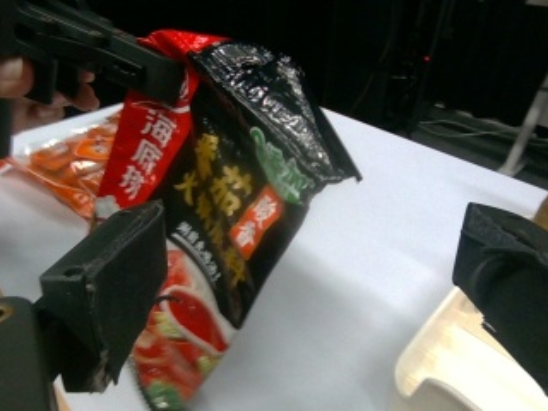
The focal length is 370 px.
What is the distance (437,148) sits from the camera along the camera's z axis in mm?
1845

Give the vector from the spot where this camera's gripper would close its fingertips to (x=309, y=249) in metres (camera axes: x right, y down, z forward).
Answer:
(0.025, 0.035, 0.244)

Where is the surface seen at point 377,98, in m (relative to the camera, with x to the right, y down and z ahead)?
(0.472, -0.488, 1.694)

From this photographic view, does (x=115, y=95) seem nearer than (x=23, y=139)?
No

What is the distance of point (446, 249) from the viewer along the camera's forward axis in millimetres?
358

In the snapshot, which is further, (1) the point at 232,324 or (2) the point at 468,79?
(2) the point at 468,79

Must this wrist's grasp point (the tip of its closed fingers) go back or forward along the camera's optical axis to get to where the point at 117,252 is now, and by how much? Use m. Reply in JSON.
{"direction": "back", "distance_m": 0.042}

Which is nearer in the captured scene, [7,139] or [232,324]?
[232,324]

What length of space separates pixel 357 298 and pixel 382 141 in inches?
11.68

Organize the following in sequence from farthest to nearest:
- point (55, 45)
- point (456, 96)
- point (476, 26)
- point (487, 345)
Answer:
point (456, 96), point (476, 26), point (487, 345), point (55, 45)

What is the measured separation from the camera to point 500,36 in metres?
1.845

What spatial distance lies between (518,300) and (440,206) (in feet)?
1.197

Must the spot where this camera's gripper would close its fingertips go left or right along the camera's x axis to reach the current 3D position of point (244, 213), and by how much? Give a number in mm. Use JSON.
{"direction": "left", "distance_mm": 22}

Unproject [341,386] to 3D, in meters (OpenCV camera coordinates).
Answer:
(0.046, 0.122, 0.250)

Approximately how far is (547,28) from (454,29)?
16.30 inches

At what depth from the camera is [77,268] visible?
64 mm

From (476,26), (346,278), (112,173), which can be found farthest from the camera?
(476,26)

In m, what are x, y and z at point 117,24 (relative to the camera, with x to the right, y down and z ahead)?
(-0.498, -0.575, 1.175)

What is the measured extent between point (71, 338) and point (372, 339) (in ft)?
0.825

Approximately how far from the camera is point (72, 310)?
6.3 cm

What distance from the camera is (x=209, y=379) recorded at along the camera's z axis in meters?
0.253

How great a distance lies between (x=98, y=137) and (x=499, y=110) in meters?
2.159

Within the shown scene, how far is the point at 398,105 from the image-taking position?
6.140 feet

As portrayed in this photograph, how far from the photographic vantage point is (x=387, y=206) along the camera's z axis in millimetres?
411

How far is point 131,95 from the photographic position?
8.49 inches

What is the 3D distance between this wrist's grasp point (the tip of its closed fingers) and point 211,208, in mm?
81

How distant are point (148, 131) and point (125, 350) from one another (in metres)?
0.163
